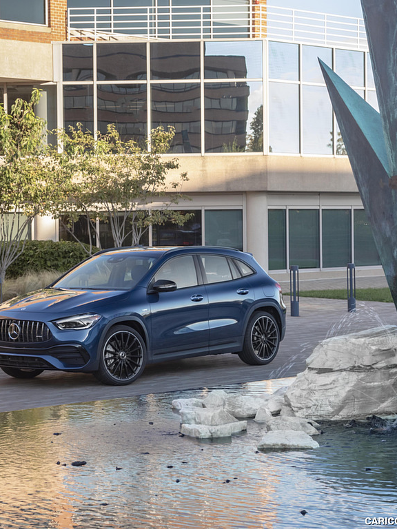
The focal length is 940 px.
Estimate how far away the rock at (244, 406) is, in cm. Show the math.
Edge pixels: (224, 401), (264, 403)
Physical size ≈ 38.1 cm
Size in the image = sqrt((264 - 224)^2 + (403 - 401)^2) = 40 px
Distance = focal length * physical size / size in the image = 940 * 38.1 / 40 = 895.4 cm
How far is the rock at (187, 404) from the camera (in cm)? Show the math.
Edge pixels: (171, 406), (202, 401)
Physical size ≈ 30.6 cm
Size in the image = sqrt((202 - 171)^2 + (406 - 401)^2) = 31 px
Distance = focal length * physical size / size in the image = 940 * 30.6 / 31 = 927.9 cm
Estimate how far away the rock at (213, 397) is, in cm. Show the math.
Edge pixels: (203, 397), (227, 397)
Physical size ≈ 22.7 cm
Size in the image = 227 - 203 = 24 px
Distance = focal length * physical size / size in the image = 940 * 22.7 / 24 = 889.1 cm
